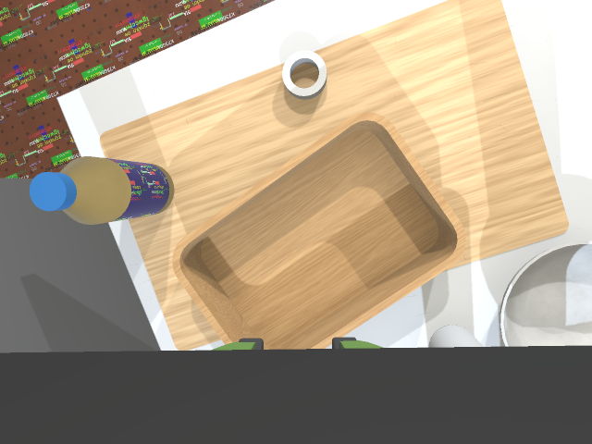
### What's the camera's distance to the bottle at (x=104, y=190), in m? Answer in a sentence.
The estimated depth of the bottle at (x=104, y=190) from the camera is 0.35 meters.

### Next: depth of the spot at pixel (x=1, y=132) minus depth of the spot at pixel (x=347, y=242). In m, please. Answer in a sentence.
Taking the spot at pixel (x=347, y=242) as the reference, the spot at pixel (x=1, y=132) is farther away by 0.81 meters.

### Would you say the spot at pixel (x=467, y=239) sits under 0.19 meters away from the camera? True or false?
False.

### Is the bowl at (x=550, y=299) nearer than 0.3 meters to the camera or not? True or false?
False.

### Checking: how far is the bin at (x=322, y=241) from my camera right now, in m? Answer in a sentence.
The camera is separated from the bin at (x=322, y=241) by 0.47 meters.

